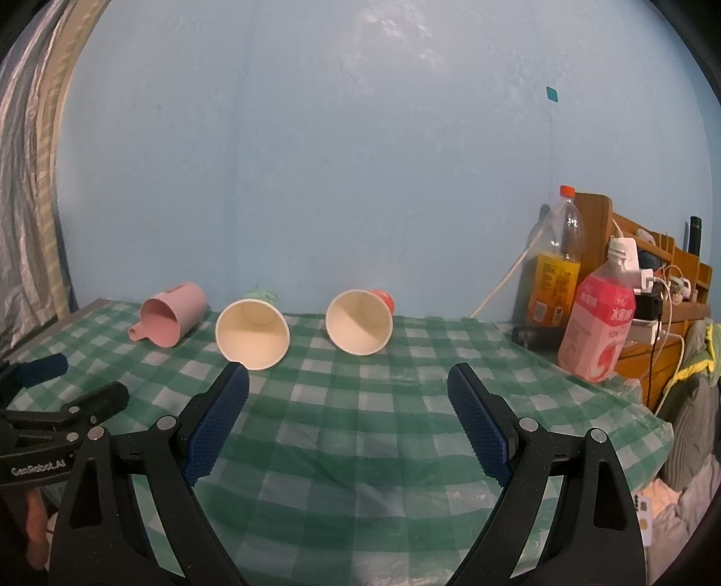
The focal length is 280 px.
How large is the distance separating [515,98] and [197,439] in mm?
582

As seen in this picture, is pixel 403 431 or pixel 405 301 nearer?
pixel 403 431

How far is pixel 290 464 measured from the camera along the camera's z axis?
0.186 metres

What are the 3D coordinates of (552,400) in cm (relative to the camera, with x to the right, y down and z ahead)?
(24.2, 12.9, 25.0)

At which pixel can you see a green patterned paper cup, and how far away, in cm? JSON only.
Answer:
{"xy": [253, 334], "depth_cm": 34.1}

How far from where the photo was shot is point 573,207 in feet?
1.150

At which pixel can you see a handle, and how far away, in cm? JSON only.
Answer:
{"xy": [137, 331], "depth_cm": 31.5}

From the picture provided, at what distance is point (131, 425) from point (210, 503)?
11.8 centimetres

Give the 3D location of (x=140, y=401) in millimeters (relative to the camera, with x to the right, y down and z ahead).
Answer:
(-218, 112, 212)

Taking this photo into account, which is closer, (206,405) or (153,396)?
(206,405)

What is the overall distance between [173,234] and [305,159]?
0.869 ft

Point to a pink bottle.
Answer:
(595, 329)

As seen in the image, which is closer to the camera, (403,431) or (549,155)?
(403,431)

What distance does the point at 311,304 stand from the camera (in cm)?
45.8

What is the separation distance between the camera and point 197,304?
1.199 ft

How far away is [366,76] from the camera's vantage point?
0.338 meters

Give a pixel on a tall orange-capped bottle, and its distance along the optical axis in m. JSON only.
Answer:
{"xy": [557, 271], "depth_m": 0.359}

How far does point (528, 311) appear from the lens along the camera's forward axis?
42.8cm

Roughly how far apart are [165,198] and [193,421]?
1.558ft

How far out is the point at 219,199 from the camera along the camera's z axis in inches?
15.66

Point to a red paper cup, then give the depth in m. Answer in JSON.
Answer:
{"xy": [359, 320], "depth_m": 0.420}

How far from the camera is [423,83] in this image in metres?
0.339
